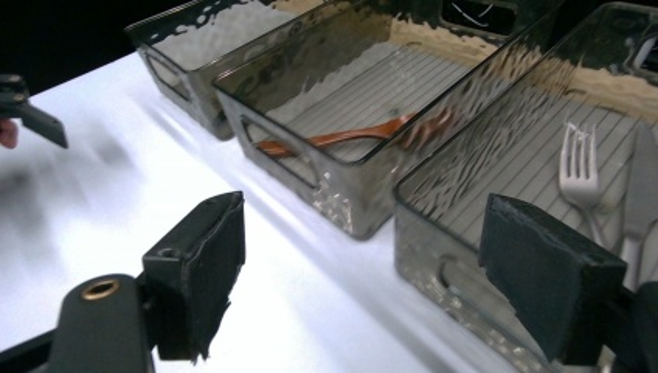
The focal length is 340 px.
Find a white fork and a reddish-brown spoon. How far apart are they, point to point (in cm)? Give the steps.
White fork: pixel (582, 174), depth ≈ 24.1 cm
Reddish-brown spoon: pixel (349, 135), depth ≈ 29.6 cm
Difference across the image ≈ 16.8 cm
Depth difference = 29.6 − 24.1 = 5.5 cm
Distance = √(difference across the image² + depth difference²) = √(16.8² + 5.5²) = 17.7 cm
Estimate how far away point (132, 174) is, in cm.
31.8
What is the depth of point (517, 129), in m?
0.259
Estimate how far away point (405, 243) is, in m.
0.179
